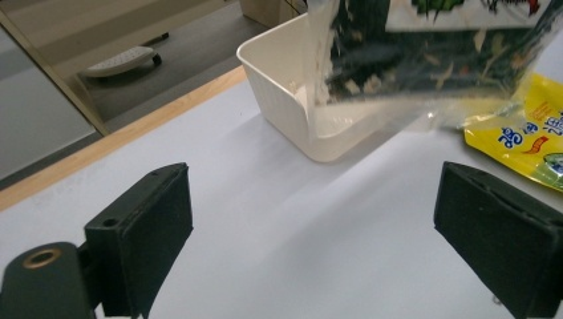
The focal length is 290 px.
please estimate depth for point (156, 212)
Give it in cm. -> 7.4 centimeters
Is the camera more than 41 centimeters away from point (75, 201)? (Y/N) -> N
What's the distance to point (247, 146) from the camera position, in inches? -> 13.4 inches
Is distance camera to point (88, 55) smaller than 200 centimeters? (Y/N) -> Y
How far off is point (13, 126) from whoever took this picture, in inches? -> 43.4 inches
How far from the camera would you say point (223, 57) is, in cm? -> 166.5 centimeters
